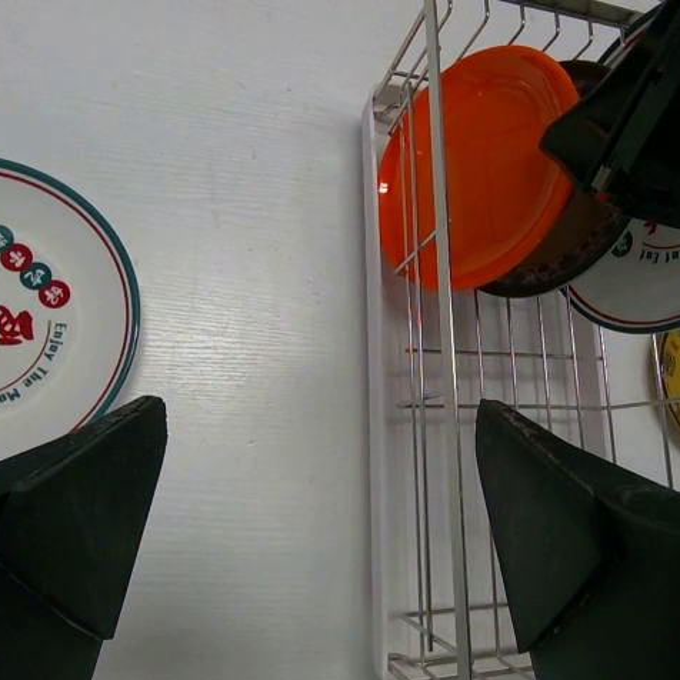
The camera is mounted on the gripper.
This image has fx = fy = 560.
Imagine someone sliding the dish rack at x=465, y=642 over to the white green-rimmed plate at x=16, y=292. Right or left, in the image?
left
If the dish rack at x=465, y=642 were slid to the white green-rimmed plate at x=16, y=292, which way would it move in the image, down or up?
up
